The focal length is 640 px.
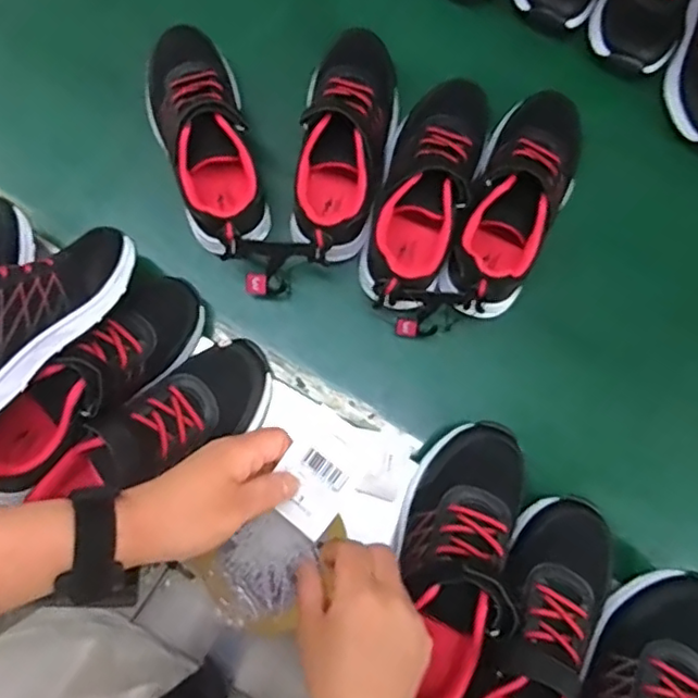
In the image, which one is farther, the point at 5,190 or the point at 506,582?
the point at 5,190

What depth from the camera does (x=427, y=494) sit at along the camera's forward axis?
55.5 centimetres

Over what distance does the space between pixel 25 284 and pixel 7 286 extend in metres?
0.01

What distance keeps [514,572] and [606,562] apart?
84mm

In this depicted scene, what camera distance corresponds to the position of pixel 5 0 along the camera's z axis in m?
0.69

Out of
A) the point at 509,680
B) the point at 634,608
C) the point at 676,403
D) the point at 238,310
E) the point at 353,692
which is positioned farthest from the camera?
the point at 676,403

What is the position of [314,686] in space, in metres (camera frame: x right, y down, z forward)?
(-0.020, 0.192, 0.384)

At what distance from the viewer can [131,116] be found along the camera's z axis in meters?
0.65

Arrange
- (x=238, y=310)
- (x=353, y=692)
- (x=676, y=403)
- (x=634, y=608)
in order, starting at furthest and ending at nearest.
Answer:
(x=676, y=403) → (x=238, y=310) → (x=634, y=608) → (x=353, y=692)

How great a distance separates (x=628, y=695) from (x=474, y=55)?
24.33 inches

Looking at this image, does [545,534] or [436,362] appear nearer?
[545,534]

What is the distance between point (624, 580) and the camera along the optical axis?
0.59m

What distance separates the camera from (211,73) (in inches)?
23.50

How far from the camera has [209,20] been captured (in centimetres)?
67.5

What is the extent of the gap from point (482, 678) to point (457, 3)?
0.65m

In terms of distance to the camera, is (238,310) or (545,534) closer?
(545,534)

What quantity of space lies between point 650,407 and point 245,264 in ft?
1.52

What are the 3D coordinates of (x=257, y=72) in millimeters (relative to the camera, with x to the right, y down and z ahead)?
(-103, -309, 689)

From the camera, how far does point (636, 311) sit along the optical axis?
73.2cm

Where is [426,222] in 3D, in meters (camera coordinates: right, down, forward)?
(0.072, -0.120, 0.597)

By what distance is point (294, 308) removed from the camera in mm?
639

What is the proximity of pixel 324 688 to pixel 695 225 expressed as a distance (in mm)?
608

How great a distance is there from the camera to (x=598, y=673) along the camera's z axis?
0.55 m
